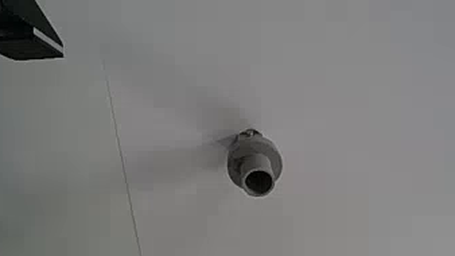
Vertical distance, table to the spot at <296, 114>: 0 millimeters
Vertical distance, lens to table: 411 millimeters
